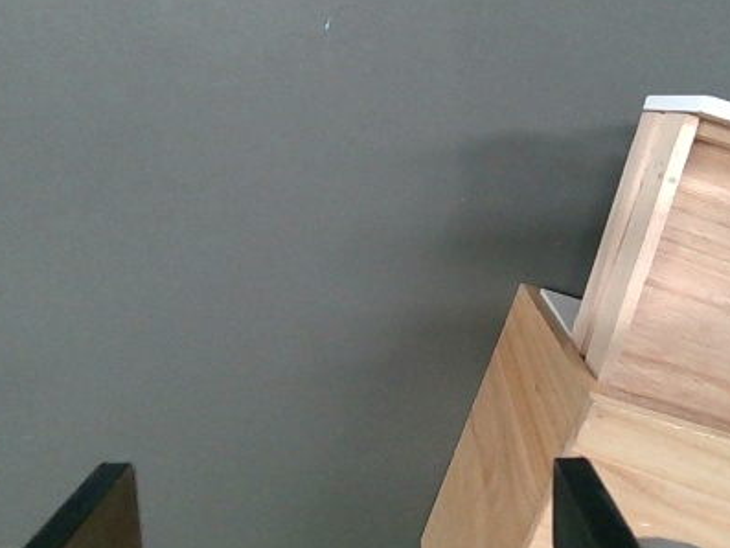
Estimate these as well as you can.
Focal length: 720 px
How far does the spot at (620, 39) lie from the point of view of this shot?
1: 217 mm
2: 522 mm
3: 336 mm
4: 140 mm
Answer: 2
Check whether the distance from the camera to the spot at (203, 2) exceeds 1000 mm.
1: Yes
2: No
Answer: 2
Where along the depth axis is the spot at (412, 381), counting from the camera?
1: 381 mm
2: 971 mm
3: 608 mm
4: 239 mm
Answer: 3
